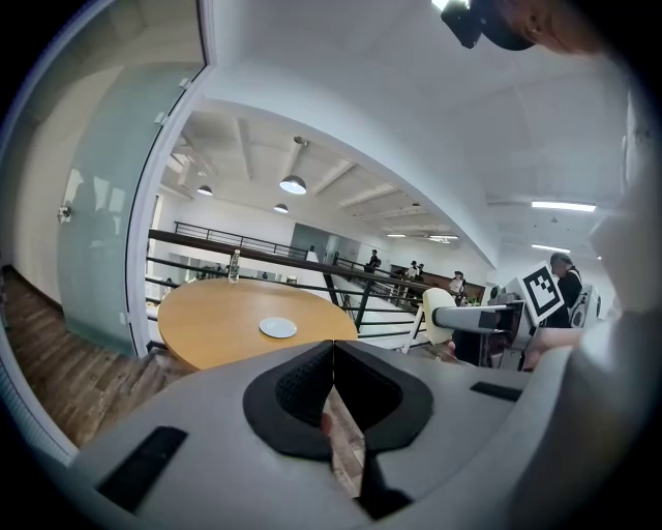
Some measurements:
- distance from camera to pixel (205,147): 3.271 m
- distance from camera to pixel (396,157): 1.565 m
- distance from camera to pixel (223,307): 0.625 m
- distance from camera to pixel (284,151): 3.793 m
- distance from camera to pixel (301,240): 6.592 m
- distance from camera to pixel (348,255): 7.321 m
